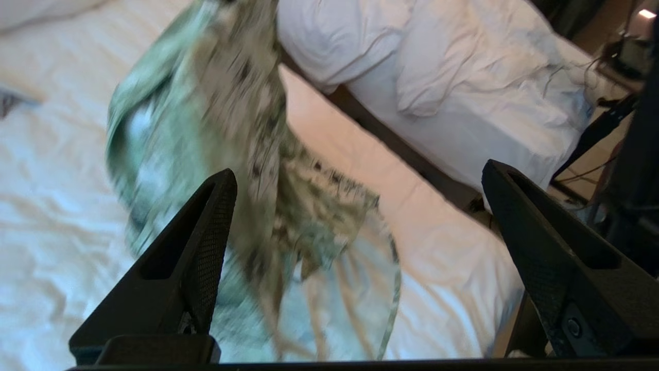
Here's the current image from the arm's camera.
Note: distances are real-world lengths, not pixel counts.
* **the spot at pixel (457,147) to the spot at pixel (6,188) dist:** 1.121m
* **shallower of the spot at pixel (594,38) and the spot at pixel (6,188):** The spot at pixel (6,188)
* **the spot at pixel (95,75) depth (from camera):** 0.651m
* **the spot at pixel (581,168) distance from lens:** 1.673m
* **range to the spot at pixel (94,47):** 0.699m
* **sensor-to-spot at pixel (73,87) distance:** 0.617m
